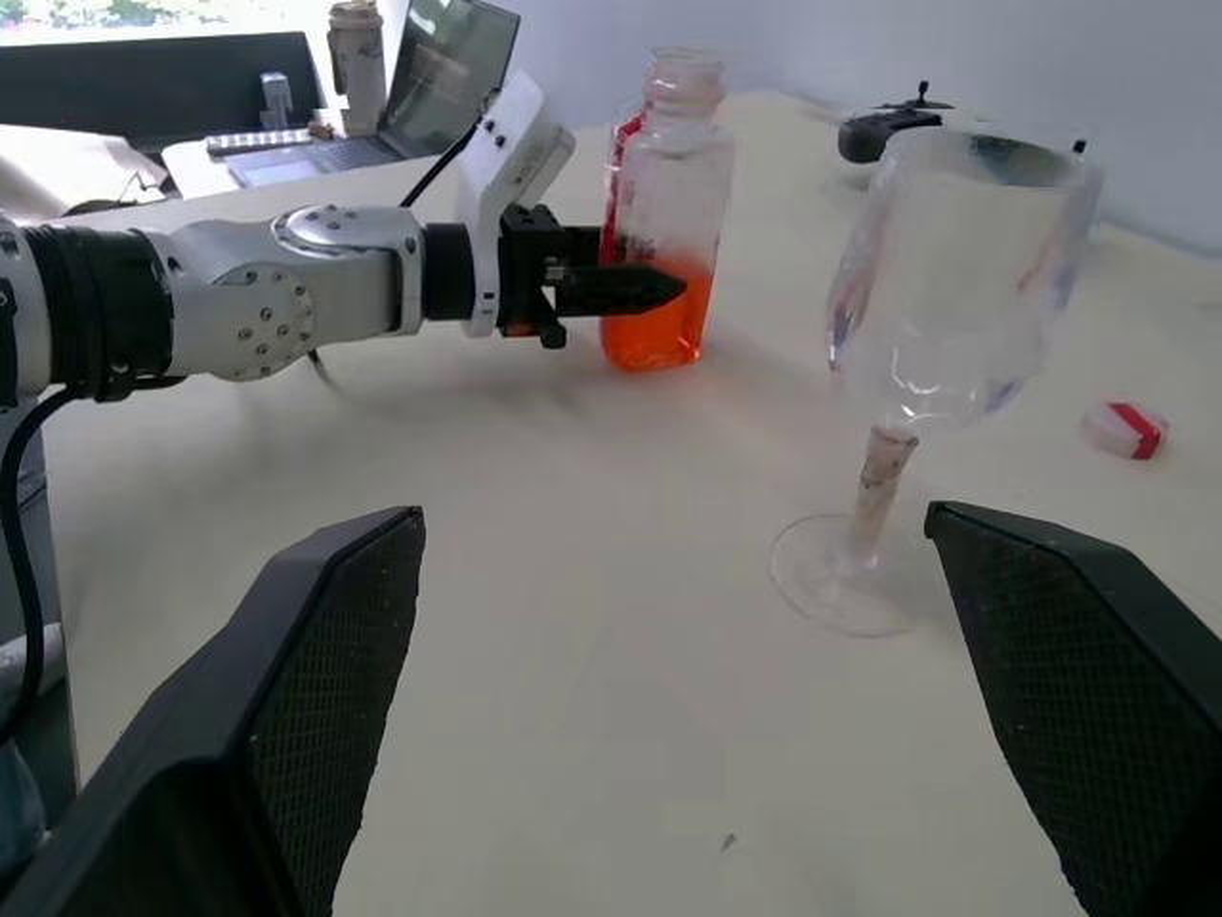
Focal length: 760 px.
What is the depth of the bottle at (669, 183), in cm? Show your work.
Actual size ~ 16.2 cm
Edge pixels: (650, 369), (683, 50)
Size in pixels = sqrt((683 - 650)**2 + (369 - 50)**2) = 321 px
Distance = focal length * actual size / size in pixels = 760 * 16.2 / 321 = 38.4 cm
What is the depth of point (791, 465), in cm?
37.3
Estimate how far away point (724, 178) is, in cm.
37.4
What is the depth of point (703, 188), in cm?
36.9
